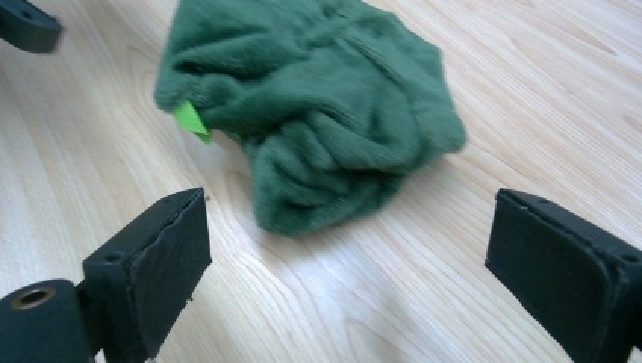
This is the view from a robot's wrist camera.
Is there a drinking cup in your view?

No, there is no drinking cup in view.

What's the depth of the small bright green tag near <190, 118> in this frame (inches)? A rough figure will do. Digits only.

6

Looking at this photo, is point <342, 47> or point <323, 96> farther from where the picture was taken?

point <342, 47>

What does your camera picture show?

A crumpled dark green fuzzy cloth with a bright green tag lies on a light wood-grain surface, with your black gripper fingers open in front of it.

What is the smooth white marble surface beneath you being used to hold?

It's light wood-grain, not white marble, and a cloth lies on it.

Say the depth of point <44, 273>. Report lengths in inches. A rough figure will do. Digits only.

6

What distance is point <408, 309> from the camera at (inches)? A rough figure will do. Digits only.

6

